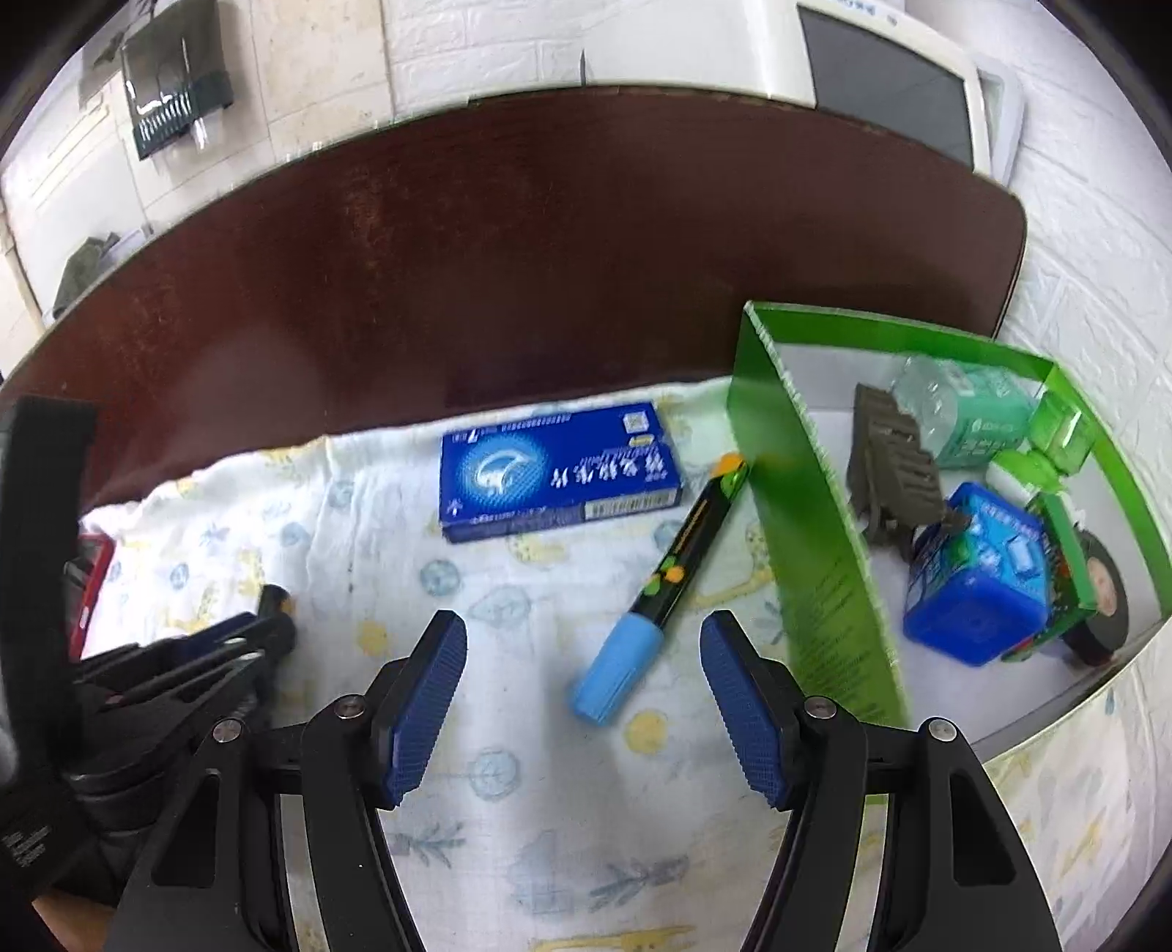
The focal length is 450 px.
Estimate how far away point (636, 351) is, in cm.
17.9
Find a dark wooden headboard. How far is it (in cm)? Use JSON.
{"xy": [555, 242], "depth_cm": 13.9}
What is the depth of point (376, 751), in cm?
6.5
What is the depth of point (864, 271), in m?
0.151
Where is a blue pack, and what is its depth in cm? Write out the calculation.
Location: (551, 471)
Edges: (439, 490), (669, 450)
Size in the image = sqrt((669 - 439)**2 + (490 - 450)**2) = 233 px
Actual size ~ 10.0 cm
Distance from the camera = focal length * actual size / size in the image = 450 * 10.0 / 233 = 19.3 cm
